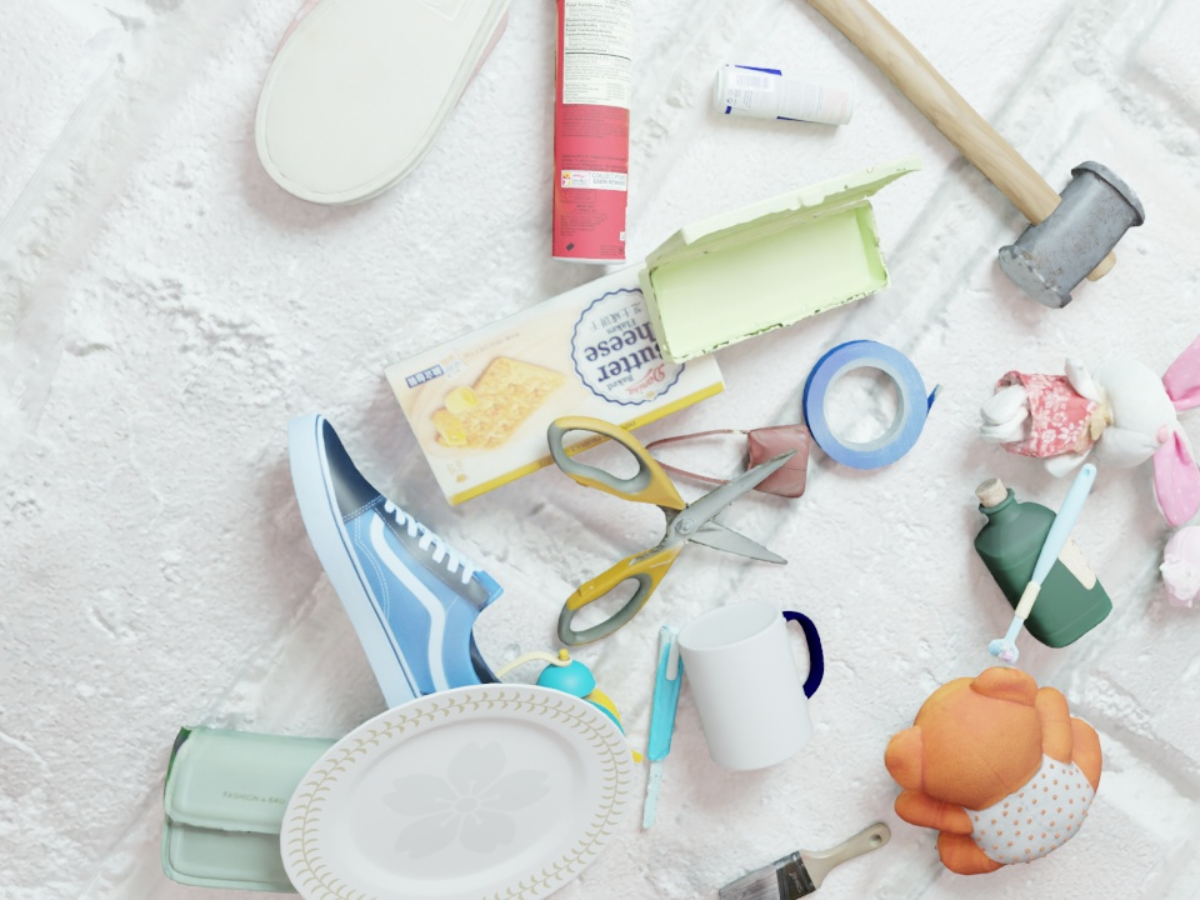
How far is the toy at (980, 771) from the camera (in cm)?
88.2
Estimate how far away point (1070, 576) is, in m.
0.831
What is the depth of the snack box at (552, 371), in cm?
78.5
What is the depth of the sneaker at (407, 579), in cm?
78.1
